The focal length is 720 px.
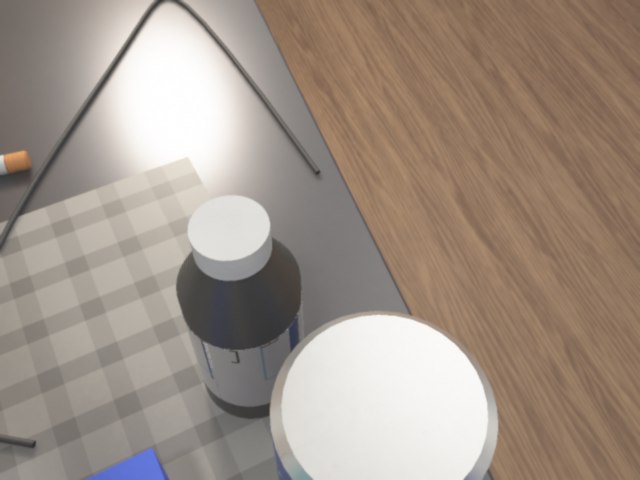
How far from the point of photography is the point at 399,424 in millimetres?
227

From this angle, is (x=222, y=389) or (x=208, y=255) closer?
(x=208, y=255)

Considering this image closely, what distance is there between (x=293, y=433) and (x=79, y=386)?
17.0 centimetres

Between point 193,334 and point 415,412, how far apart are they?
0.105m

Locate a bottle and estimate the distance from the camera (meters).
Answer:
(239, 303), 0.271 meters

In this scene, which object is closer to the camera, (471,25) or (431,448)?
(431,448)

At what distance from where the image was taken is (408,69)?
1.460 meters

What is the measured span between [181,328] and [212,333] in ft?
0.326

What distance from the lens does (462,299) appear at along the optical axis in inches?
44.83

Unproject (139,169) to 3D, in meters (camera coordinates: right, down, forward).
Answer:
(-0.110, -0.043, 0.438)

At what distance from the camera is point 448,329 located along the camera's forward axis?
1107 mm

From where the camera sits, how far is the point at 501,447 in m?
0.997

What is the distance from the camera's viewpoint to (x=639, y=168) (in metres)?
1.299

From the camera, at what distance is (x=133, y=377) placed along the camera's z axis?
14.05 inches

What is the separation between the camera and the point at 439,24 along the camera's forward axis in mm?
1544

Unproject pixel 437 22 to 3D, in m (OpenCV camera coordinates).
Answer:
(0.253, -0.468, 1.548)

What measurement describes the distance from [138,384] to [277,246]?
0.122 metres

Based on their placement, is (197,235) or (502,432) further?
(502,432)
